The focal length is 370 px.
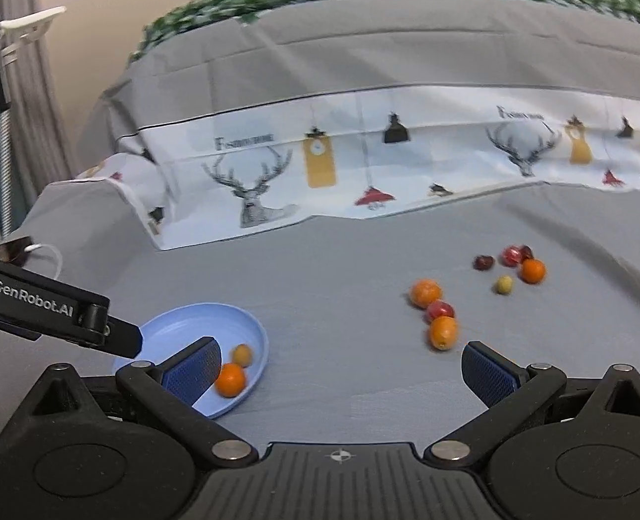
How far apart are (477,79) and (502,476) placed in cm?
79.8

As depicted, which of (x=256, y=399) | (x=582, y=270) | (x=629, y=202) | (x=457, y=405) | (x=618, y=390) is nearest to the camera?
(x=618, y=390)

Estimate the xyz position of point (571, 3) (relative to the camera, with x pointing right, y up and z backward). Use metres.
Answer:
(0.612, 0.641, -0.595)

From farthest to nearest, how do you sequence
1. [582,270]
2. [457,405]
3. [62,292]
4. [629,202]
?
1. [629,202]
2. [582,270]
3. [457,405]
4. [62,292]

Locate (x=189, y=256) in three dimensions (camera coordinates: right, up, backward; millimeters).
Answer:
(-238, 5, -650)

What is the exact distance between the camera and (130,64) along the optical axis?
756 mm

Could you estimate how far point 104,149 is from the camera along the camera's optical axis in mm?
788

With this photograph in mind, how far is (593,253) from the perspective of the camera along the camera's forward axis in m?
0.452

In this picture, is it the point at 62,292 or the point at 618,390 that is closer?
the point at 618,390

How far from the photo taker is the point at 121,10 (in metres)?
0.754

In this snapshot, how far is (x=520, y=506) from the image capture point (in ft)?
0.129

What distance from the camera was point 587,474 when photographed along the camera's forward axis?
0.041 metres

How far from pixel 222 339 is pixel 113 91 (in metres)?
0.676

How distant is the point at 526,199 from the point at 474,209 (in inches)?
4.44

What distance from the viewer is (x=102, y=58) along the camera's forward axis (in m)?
0.831

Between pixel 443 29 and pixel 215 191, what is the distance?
0.593 m

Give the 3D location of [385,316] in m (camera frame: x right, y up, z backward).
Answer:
(0.082, -0.071, -0.456)

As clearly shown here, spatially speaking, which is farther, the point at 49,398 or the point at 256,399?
the point at 256,399

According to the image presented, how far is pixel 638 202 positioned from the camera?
57.7cm

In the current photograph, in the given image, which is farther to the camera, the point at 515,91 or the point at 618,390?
the point at 515,91

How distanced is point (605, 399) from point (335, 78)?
74.3 cm

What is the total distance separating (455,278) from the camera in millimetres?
497

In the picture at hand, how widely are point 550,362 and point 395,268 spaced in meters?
0.264
